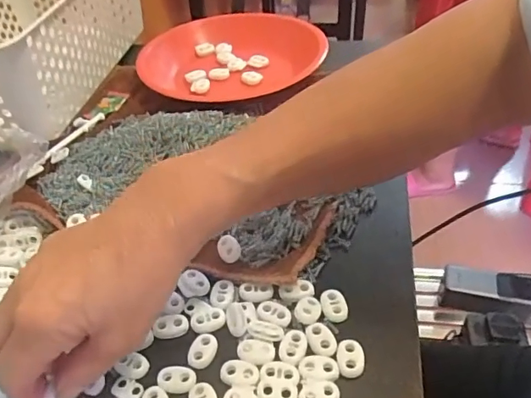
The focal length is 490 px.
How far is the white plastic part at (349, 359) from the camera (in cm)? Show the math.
Opposite edges: (350, 339), (350, 378)
Actual size ≈ 2.3 cm
Apparent size = 378 − 339 = 39 px
Distance from the camera = focal length × actual size ÷ apparent size = 490 × 2.3 ÷ 39 = 28.9 cm
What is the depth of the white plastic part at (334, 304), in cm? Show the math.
Opposite edges: (334, 289), (334, 323)
Actual size ≈ 2.1 cm
Apparent size = 323 − 289 = 34 px
Distance from the camera = focal length × actual size ÷ apparent size = 490 × 2.1 ÷ 34 = 30.3 cm
